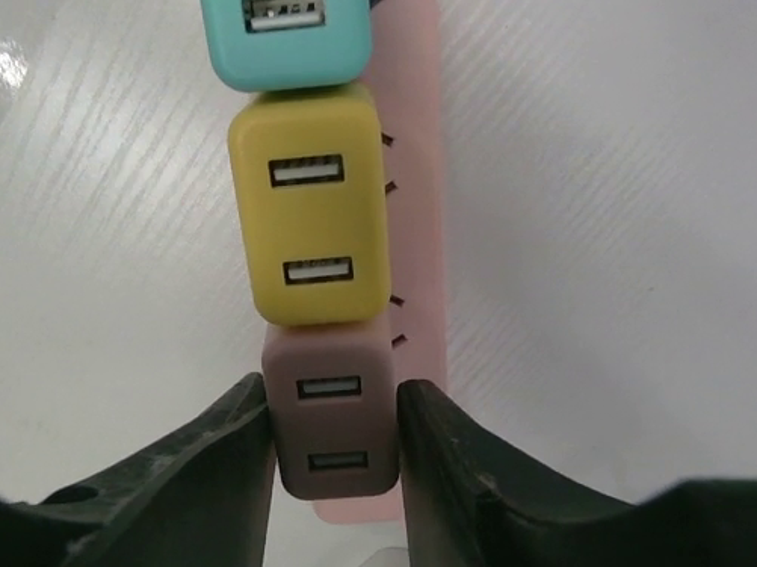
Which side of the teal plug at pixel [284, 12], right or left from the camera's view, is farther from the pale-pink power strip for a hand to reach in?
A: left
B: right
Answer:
A: left
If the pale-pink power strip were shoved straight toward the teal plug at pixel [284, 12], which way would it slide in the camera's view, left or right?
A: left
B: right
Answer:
A: left
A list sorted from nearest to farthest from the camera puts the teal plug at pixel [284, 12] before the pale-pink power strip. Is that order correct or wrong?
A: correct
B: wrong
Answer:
A: correct
